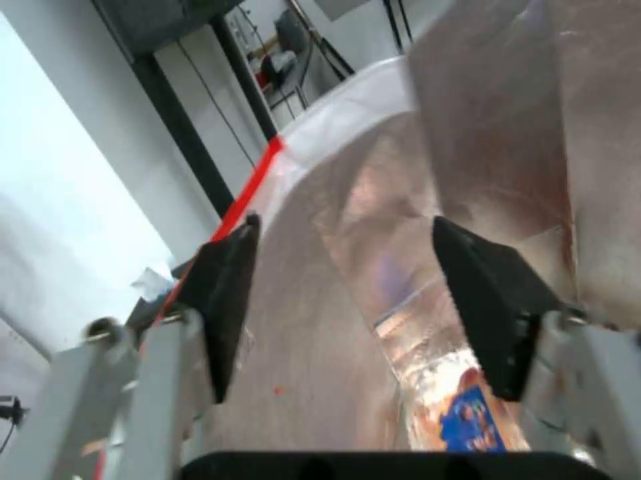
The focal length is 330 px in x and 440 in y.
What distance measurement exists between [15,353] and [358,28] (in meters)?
2.433

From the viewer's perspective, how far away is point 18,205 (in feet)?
2.428

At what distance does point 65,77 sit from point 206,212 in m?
0.389

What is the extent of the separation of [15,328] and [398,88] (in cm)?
119.8

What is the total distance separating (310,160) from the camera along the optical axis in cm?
22.3

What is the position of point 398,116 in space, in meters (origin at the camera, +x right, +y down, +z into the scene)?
(0.049, -0.060, 0.214)

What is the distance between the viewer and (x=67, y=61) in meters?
0.651

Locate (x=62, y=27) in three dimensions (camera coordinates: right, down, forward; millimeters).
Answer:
(-533, -322, 658)

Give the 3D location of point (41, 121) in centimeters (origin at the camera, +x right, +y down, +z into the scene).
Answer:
(-56.7, -17.6, 64.8)

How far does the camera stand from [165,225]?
785 mm

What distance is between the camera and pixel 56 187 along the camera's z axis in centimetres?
71.3

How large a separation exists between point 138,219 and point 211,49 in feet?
2.060

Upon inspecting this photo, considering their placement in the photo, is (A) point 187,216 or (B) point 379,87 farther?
(A) point 187,216

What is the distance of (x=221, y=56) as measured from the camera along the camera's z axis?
1.194 metres

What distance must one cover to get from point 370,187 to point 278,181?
0.230 ft

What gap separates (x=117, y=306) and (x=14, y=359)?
0.342m

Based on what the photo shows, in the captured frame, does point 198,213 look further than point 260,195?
Yes

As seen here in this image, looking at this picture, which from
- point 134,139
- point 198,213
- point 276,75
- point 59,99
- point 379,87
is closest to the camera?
point 379,87

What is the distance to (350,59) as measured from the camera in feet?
8.507

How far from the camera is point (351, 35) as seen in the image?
2518 mm

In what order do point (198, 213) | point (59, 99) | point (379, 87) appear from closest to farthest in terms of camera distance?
1. point (379, 87)
2. point (59, 99)
3. point (198, 213)

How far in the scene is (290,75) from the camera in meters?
1.864

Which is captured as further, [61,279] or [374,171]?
[61,279]
